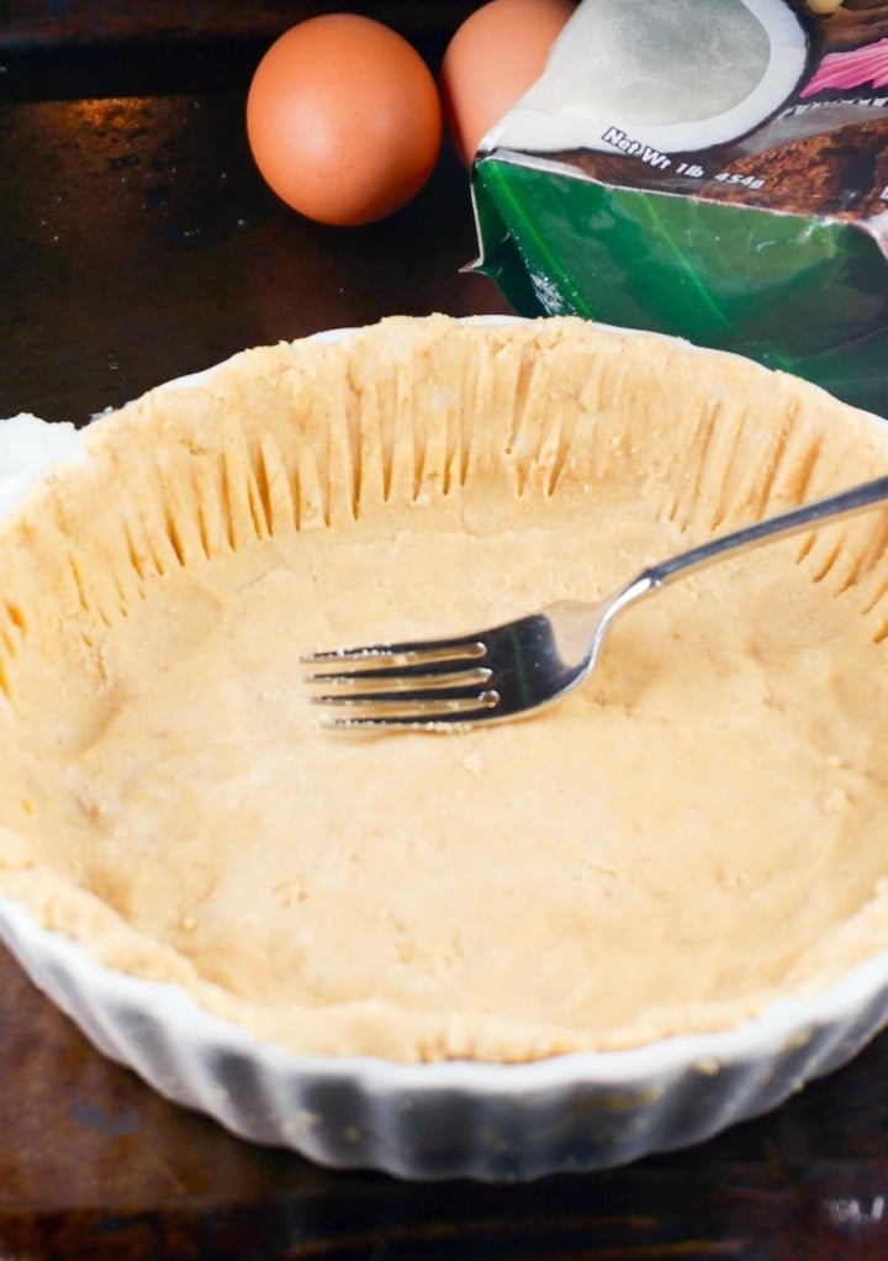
**Please report the distance between the lens and the fork tine at (397,654). No need to be exact. Say it as you would aloud.**
Thirty-nine centimetres.

**camera distance: the spot at (667,407) less than the eggshell at (343,120)? Answer yes or no.**
Yes.

**Would you say the spot at (217,175) or the spot at (757,61) is farther from the camera?**
The spot at (217,175).

**Kindly provide the distance between the fork tine at (397,654) and the eggshell at (343,120). No need to be exact. Say it as you would aloud.**
Eighteen centimetres.

**What is the distance between the camera and the spot at (472,416)? No need to be exact. Say it as you would aloud.**
Forty-three centimetres.

**If I drew a straight line from the spot at (667,407) to the spot at (217,175), how long would it be? No need to be exact. Say it as you would aloud.**
Twenty-one centimetres.

